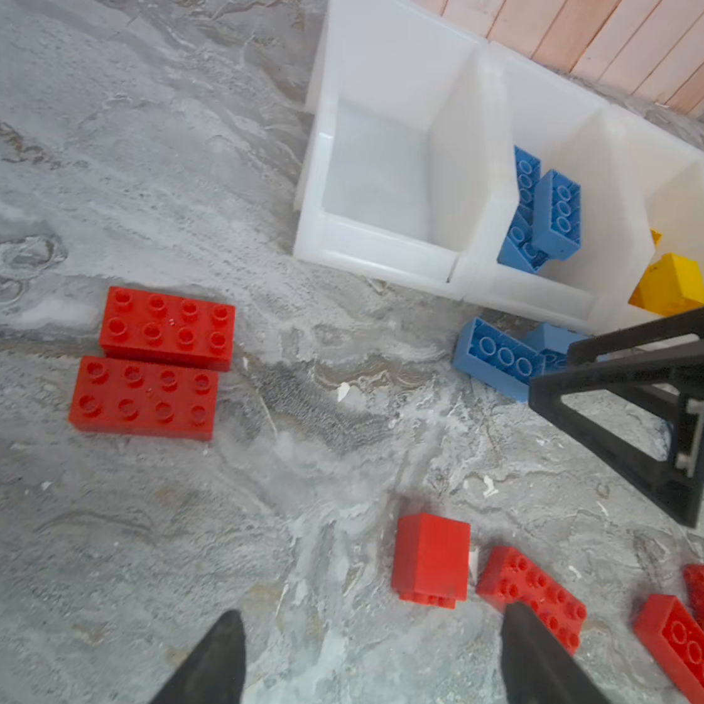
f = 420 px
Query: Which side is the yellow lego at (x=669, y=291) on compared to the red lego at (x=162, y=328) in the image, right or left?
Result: right
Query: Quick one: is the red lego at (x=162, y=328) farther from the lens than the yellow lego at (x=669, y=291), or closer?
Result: closer
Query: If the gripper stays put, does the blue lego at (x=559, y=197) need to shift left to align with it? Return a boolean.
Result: true
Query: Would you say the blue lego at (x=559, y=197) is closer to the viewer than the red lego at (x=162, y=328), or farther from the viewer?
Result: farther
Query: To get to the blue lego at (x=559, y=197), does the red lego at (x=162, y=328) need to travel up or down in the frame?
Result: up
